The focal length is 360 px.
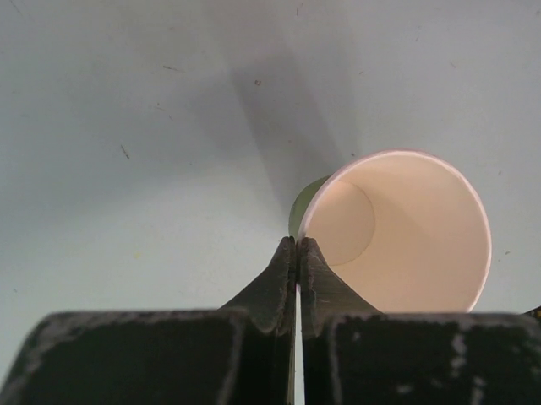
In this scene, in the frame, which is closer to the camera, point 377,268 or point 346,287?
point 346,287

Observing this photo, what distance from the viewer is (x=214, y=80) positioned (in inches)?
10.29

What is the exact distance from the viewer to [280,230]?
0.274 meters

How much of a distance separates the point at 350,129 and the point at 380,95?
0.034m

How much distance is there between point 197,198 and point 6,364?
187 millimetres

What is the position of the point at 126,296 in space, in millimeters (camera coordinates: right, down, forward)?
(-106, 70, 279)

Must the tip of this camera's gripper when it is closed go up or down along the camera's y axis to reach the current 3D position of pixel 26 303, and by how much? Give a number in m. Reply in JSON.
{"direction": "down", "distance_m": 0.055}

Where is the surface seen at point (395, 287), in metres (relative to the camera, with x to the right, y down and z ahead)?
(0.071, 0.048, 0.200)

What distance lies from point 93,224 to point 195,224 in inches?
2.85

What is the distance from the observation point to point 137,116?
264 mm

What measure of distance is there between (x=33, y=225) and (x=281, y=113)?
0.638 feet

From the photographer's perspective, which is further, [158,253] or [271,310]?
[158,253]

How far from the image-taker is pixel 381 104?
26.3 centimetres

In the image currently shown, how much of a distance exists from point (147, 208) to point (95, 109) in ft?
0.254

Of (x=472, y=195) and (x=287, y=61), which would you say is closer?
(x=472, y=195)

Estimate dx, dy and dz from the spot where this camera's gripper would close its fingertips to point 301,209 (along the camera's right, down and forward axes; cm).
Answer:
(1.0, -1.3, 11.1)

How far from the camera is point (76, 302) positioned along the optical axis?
0.279 metres

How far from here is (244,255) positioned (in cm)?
27.6

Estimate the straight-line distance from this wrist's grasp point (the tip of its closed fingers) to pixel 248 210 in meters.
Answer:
0.127

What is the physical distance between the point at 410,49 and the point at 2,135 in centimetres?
29.4

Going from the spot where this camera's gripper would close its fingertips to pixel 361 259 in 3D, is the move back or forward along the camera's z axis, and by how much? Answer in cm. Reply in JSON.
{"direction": "forward", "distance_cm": 10.7}

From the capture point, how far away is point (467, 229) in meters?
0.163

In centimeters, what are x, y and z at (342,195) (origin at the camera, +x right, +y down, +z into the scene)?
(5.3, -0.5, 26.3)

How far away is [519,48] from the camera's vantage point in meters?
0.259

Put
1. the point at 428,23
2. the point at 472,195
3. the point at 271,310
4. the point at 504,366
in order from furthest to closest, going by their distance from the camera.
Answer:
the point at 428,23 → the point at 472,195 → the point at 271,310 → the point at 504,366

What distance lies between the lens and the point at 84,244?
0.900 ft

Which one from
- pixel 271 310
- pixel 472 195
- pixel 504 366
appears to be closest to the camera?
pixel 504 366
